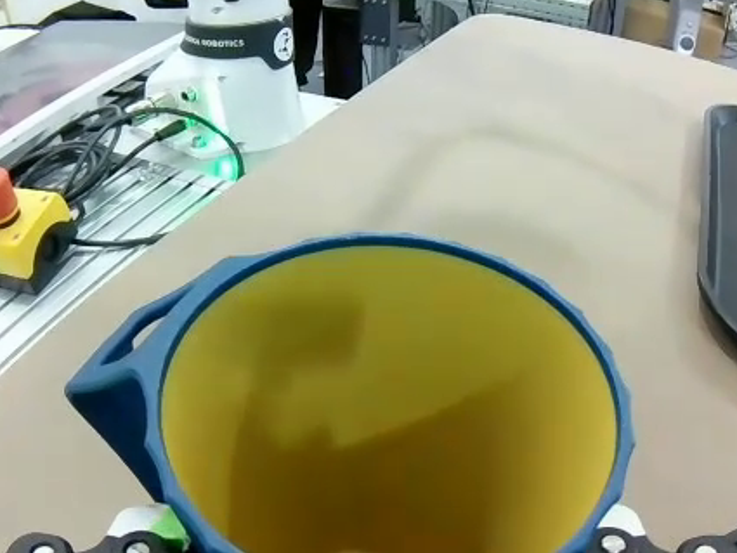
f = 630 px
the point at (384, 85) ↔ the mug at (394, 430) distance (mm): 419
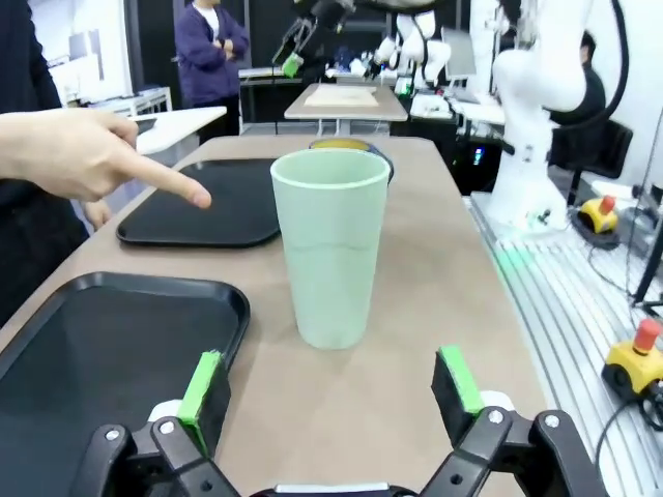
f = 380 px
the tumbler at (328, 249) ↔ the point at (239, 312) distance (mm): 148
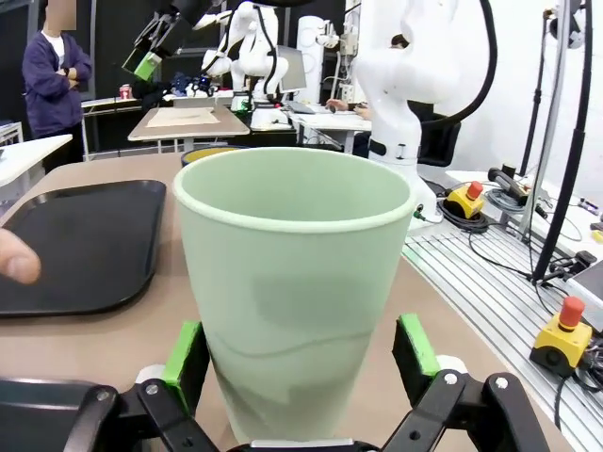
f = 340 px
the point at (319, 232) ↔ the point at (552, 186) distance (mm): 1458
